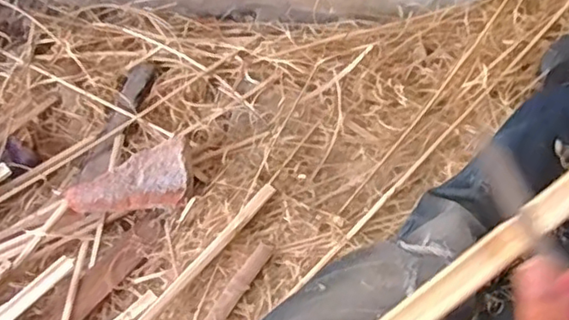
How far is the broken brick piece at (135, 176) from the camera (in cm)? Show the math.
Edge pixels: (69, 208), (185, 156)
Real size ≈ 18.5 cm
Size in the image = √((185 − 69)² + (208 − 156)²) = 127 px
Focal length ≈ 610 px
Distance = focal length × real size / size in the image = 610 × 18.5 / 127 = 88.9 cm
